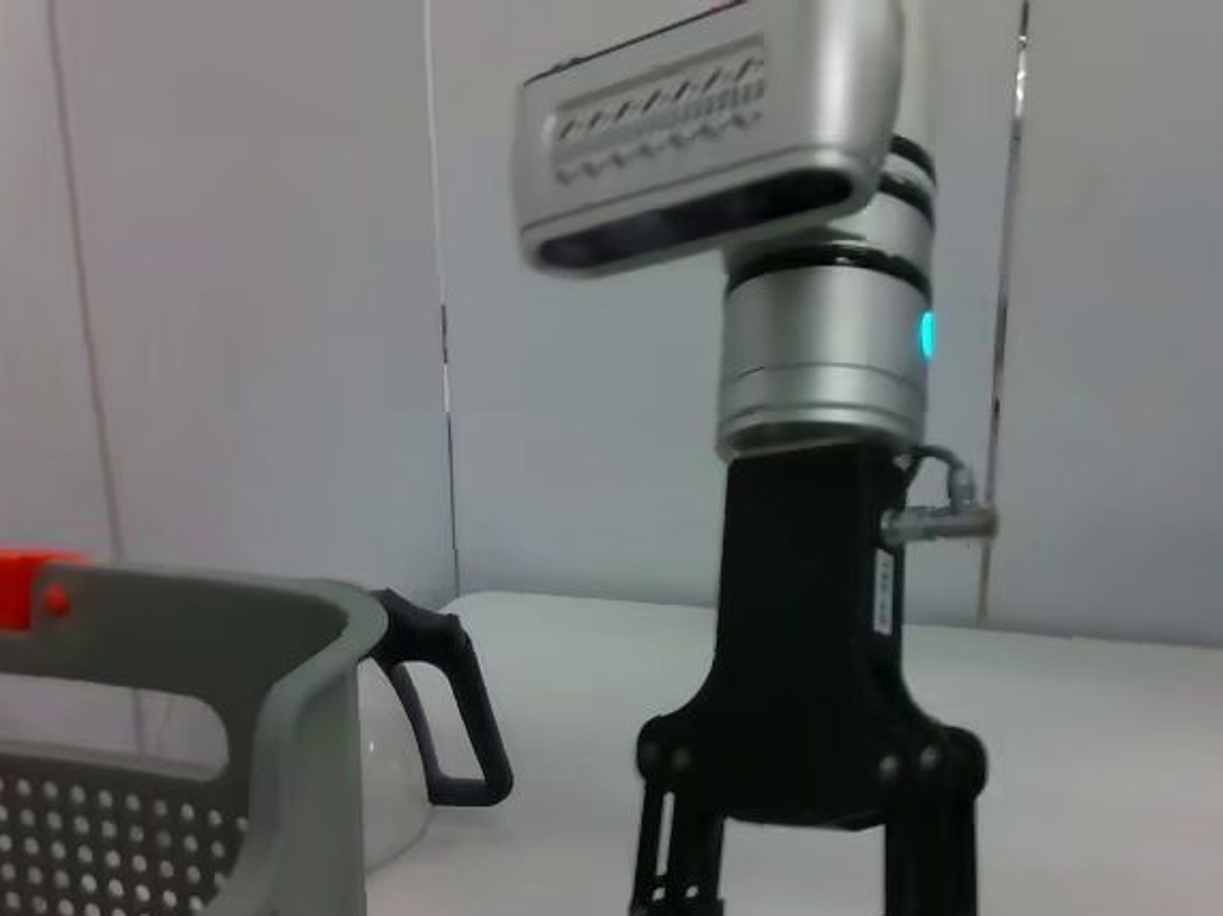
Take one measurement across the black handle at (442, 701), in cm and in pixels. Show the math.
True size ≈ 10.7 cm
Opposite edges: (398, 594), (485, 805)
Size in the image = √((485 - 398)² + (805 - 594)²) = 228 px
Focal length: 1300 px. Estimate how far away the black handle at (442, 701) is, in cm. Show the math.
Depth = focal length × true size / size in the image = 1300 × 10.7 / 228 = 61.0 cm
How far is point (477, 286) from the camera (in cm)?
92.2
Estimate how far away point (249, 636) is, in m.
0.372
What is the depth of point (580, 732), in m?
0.720
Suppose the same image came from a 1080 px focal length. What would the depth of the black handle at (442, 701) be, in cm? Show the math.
Depth = focal length × true size / size in the image = 1080 × 10.7 / 228 = 50.7 cm
